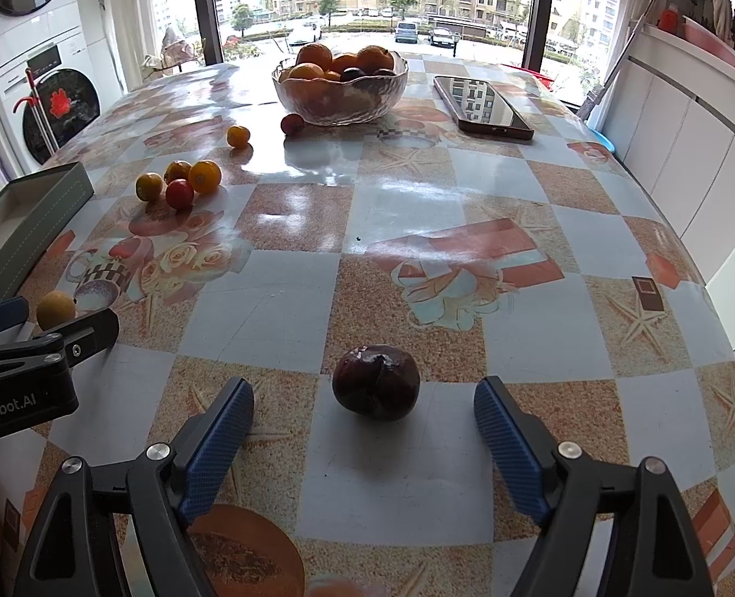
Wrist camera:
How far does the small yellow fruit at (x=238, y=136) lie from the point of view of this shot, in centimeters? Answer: 23.4 centimeters
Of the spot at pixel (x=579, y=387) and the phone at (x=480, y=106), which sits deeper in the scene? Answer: the phone at (x=480, y=106)
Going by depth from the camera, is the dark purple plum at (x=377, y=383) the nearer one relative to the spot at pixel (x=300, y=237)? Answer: yep
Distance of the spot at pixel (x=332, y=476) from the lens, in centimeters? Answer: 10.2 centimeters
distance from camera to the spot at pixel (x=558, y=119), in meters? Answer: 0.301 meters
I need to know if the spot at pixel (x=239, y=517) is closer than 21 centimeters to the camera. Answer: yep
